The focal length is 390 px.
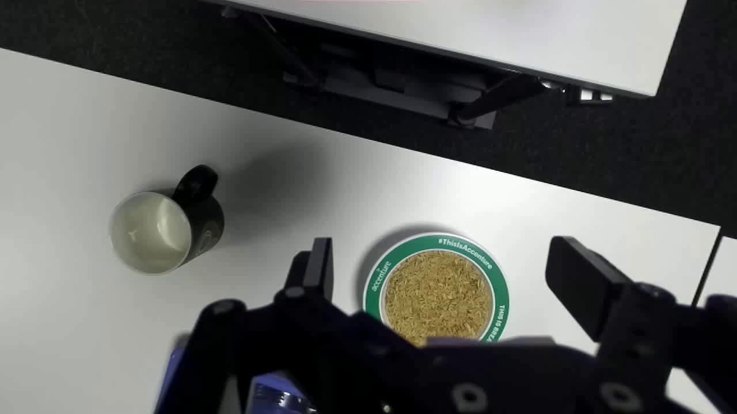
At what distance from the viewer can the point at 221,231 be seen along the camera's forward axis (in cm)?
48.4

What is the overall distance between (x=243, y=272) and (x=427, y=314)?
0.236m

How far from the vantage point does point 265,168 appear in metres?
0.484

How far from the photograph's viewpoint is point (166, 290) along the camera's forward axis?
1.677 feet

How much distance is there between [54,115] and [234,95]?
31.10 inches

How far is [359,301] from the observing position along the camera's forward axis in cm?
49.8

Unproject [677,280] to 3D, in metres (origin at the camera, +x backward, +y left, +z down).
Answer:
(-0.472, -0.377, 0.088)

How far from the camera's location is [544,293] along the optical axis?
1.585 feet

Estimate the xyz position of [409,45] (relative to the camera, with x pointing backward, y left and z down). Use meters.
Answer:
(-0.451, -0.054, -0.184)

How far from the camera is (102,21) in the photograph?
1.236 meters

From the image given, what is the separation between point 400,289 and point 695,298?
0.358 metres

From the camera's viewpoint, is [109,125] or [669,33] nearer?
[669,33]

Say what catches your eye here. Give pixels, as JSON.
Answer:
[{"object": "tray", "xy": [274, 380]}]

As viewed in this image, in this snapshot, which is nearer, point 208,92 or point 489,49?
point 489,49

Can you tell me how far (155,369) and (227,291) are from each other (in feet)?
0.494

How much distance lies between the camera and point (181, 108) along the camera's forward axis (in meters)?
0.481

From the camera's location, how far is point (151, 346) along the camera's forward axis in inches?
20.58

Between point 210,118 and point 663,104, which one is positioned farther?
point 663,104
